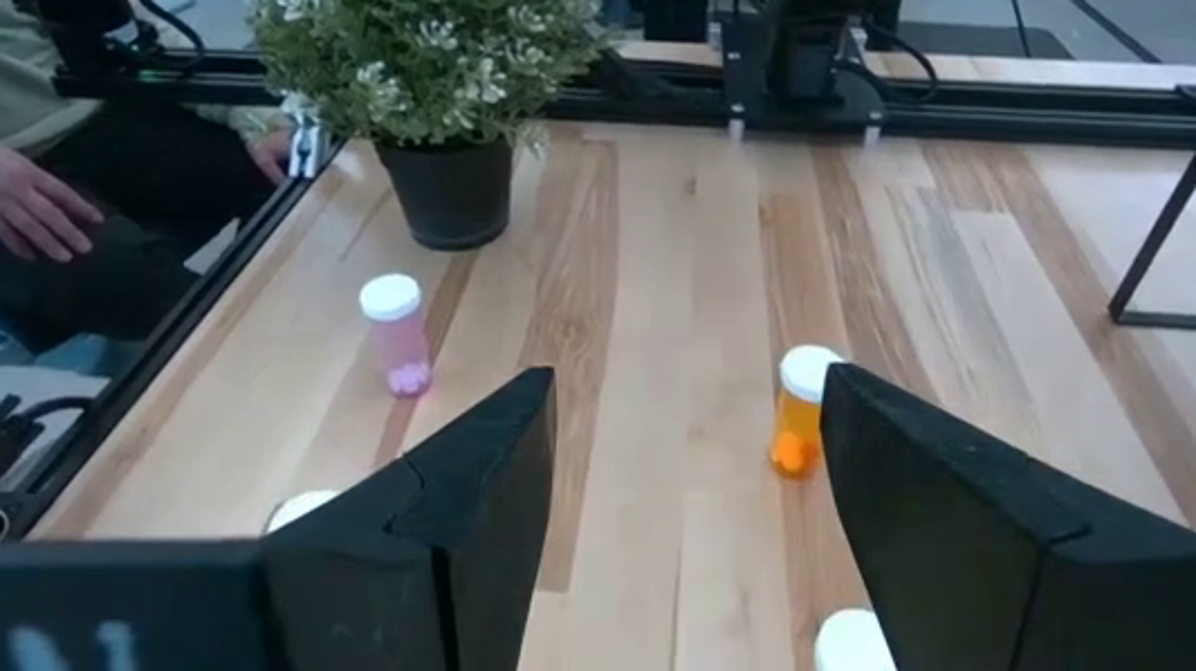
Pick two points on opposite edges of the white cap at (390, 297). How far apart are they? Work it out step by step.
True size ≈ 2.7 cm
Edge pixels: (361, 307), (418, 288)
Apparent size = √((418 - 361)² + (307 - 288)²) = 60 px
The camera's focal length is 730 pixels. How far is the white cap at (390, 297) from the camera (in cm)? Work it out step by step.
Distance = focal length · true size / apparent size = 730 · 2.7 / 60 = 32.9 cm
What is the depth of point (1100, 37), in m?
2.770
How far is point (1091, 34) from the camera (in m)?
2.792
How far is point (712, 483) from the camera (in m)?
0.327
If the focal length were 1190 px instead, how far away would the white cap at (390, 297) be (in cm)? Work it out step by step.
Distance = focal length · true size / apparent size = 1190 · 2.7 / 60 = 53.5 cm
